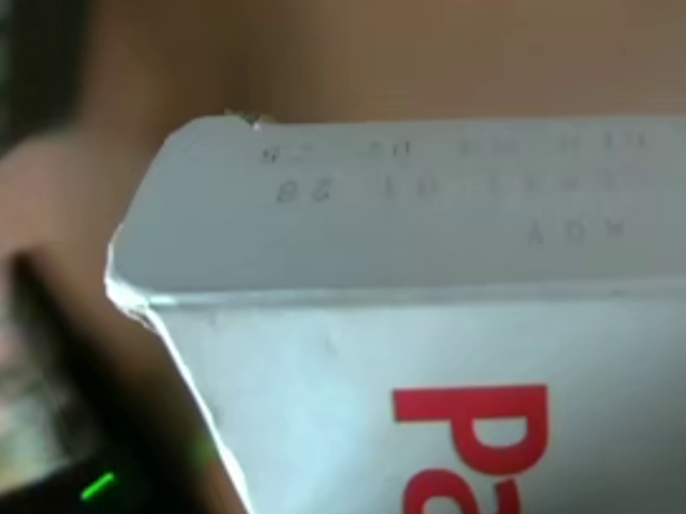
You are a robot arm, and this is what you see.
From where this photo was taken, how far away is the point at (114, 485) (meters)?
roughly 0.488 m
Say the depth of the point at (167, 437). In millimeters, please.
roughly 486 mm
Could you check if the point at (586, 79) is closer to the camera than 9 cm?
no
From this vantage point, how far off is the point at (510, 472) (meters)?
roughly 0.060 m
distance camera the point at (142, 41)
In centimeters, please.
roughly 41.8 cm
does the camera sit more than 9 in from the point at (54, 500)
yes
